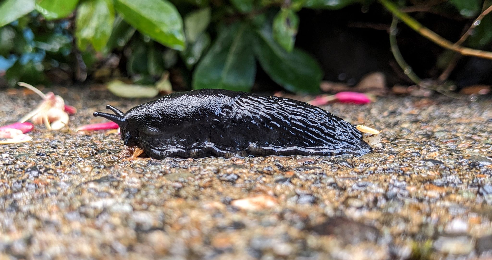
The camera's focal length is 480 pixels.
### how far away is the green leaf at [287, 64] from the camera in this shot
approximately 0.284 meters

### checking depth order, the twig at [409, 68] or the brown pebble at [255, 202] nearer the camera?
the brown pebble

### Please determine how far apart the brown pebble at [255, 202] and the twig at [409, 68] are.
approximately 0.226 meters

### The point at [288, 89] or the point at [170, 127], which one's closer?
the point at [170, 127]

### Camera distance of the point at [212, 219]?
approximately 0.109 meters

### Measure how far the point at [212, 219] and the green leaf at [287, 64] are from each other.
approximately 0.188 meters

### distance camera the point at [307, 38]
approximately 0.331 meters

